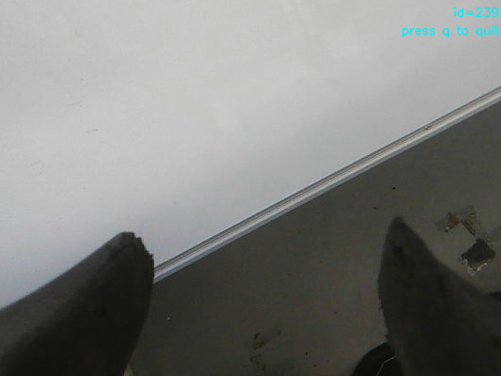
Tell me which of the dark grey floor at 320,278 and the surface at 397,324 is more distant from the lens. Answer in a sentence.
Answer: Between the dark grey floor at 320,278 and the surface at 397,324, the one lying at greater depth is the dark grey floor at 320,278.
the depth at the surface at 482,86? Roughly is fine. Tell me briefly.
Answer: The depth of the surface at 482,86 is 438 millimetres.
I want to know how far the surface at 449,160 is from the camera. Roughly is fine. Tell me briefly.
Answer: The surface at 449,160 sits 1114 millimetres from the camera.
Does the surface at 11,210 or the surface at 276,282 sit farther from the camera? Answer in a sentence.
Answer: Comparing the surface at 11,210 with the surface at 276,282, the object at greater depth is the surface at 276,282.
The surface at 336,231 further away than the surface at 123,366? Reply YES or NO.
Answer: YES
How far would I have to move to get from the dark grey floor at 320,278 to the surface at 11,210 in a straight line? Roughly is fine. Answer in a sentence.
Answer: In the real scene, the dark grey floor at 320,278 and the surface at 11,210 are separated by 837 millimetres, point to point.
